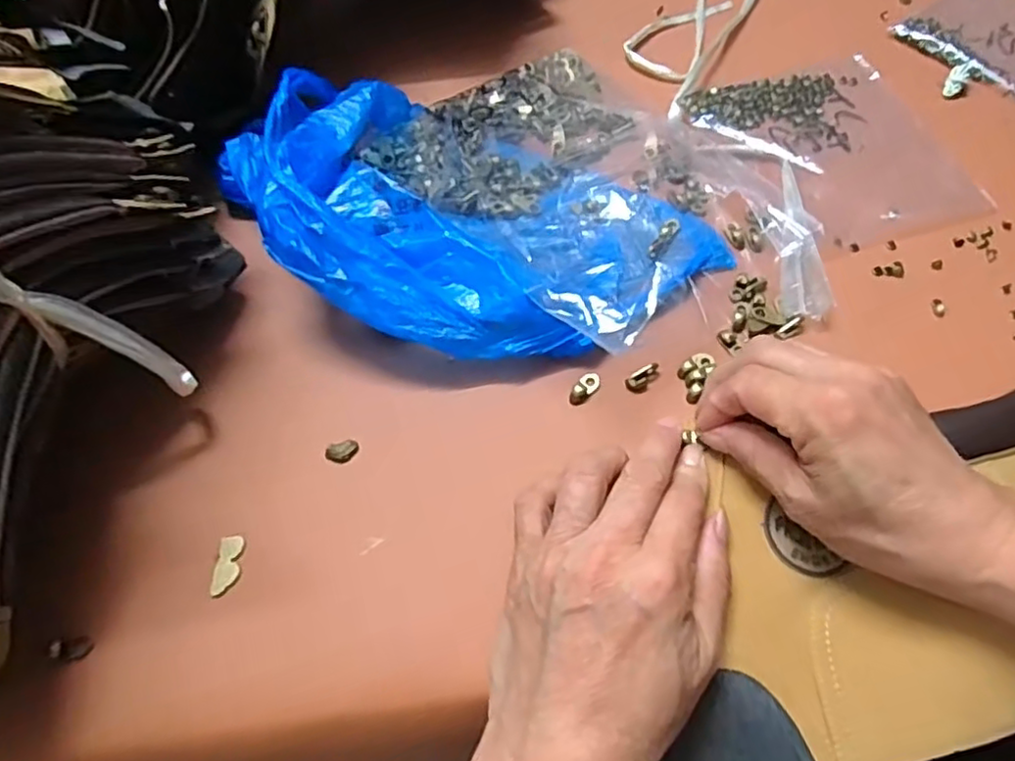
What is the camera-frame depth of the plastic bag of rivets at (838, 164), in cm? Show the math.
Edge pixels: (684, 110), (993, 208)
Physical size across the view ≈ 19.8 cm
Apparent size = √((993 - 684)² + (208 - 110)²) = 324 px
Focal length ≈ 650 px
Depth = focal length × physical size / apparent size = 650 × 19.8 / 324 = 39.7 cm
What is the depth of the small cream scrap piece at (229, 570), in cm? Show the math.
Edge pixels: (235, 535), (221, 597)
Physical size across the view ≈ 2.7 cm
Apparent size = √((235 - 221)² + (597 - 535)²) = 64 px
Depth = focal length × physical size / apparent size = 650 × 2.7 / 64 = 27.4 cm
